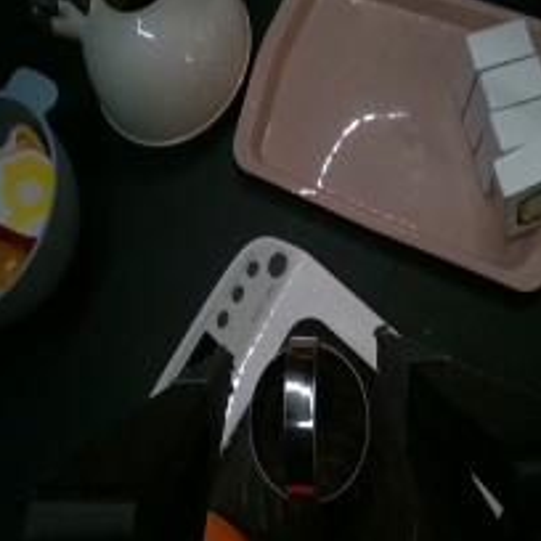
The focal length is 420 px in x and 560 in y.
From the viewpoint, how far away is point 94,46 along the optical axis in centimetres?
27.5

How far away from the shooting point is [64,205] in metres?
0.255

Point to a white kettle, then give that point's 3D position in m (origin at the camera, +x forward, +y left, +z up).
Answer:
(165, 49), at (0.263, 0.064, 0.102)

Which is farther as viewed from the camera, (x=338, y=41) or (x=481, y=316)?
(x=338, y=41)

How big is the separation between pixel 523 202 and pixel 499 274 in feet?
0.108

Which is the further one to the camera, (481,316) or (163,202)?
(163,202)

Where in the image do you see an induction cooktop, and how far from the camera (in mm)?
(240, 298), 259 mm

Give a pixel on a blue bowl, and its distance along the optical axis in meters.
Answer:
(62,224), 0.254 meters

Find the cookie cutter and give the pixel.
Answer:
(298, 409)

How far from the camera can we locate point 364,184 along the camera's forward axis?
26.9 centimetres

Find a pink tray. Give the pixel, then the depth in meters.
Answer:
(391,112), 0.278 meters

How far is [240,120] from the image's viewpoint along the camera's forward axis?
0.287 m

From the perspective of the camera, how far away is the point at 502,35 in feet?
0.792

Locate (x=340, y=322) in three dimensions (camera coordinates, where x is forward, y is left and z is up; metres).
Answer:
(0.244, -0.042, -0.023)

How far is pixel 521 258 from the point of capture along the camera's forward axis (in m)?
0.240

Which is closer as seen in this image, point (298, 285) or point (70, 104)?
point (298, 285)

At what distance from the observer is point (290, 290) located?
251mm

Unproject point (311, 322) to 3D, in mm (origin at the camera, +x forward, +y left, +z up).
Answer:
(247, -25, -23)

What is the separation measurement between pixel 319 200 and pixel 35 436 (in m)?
0.212

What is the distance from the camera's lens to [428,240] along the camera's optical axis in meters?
0.248

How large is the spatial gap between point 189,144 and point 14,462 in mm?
191

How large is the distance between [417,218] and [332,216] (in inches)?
2.09
